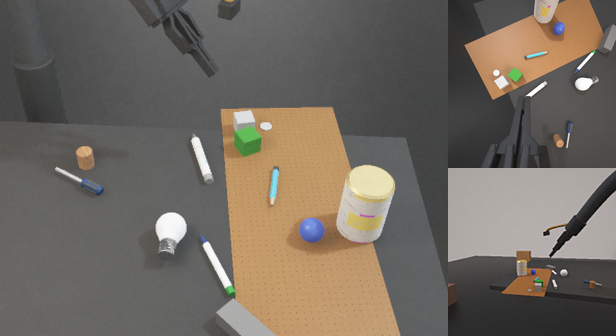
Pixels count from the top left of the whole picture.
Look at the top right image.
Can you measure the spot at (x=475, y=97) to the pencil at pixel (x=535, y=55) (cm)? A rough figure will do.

101 centimetres.

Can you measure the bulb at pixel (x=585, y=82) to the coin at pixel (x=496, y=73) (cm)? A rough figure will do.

32 centimetres.

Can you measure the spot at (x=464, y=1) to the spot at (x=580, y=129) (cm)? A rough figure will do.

170 centimetres.

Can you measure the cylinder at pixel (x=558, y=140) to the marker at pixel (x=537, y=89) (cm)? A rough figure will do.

20 centimetres.

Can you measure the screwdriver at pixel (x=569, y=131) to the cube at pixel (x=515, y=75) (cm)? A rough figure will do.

30 centimetres.

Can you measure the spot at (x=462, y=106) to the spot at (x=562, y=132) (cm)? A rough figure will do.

118 centimetres.

